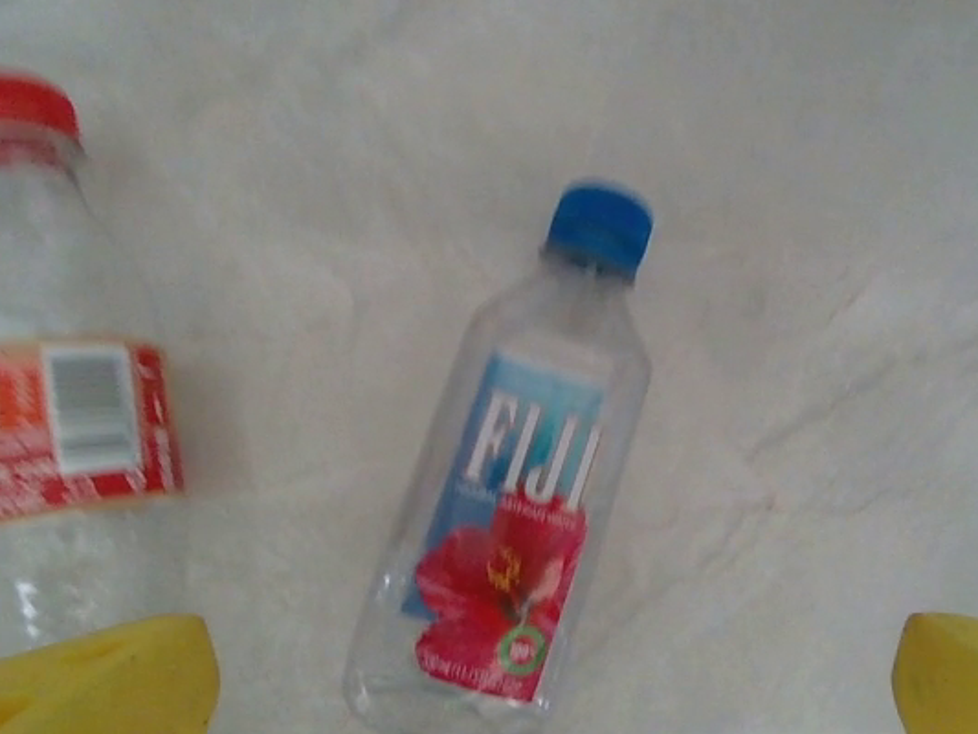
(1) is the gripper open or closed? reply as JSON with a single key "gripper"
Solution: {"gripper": "open"}
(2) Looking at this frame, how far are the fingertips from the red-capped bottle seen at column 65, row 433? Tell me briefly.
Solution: 15.0 centimetres in a straight line.
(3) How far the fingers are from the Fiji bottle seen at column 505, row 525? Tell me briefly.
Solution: I'd put it at 9.3 centimetres.
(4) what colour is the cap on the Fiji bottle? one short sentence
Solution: The cap is blue.
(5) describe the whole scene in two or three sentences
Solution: Two clear plastic bottles are on a pale, marble-like surface. One near the middle has a FIJI label with a flower on it, and the other is cut off by the left edge and has a barcode on its label. Yellow gripper tips show in the bottom corners, and the image is slightly blurry.
